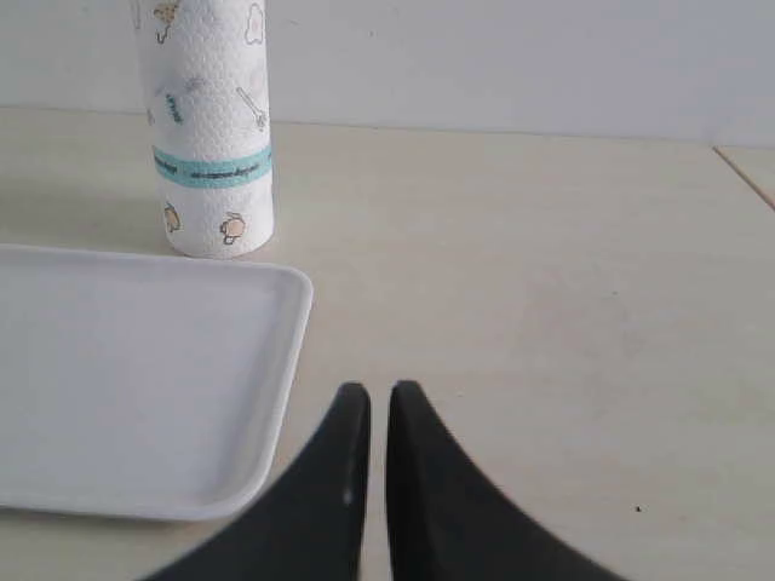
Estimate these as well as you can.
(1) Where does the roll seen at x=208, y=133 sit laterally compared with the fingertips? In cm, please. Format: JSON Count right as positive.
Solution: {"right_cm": -11.2}
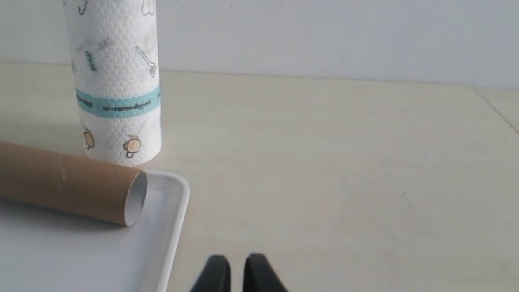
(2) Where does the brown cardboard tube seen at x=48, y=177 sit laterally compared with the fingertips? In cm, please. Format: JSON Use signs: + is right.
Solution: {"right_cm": -15.7}
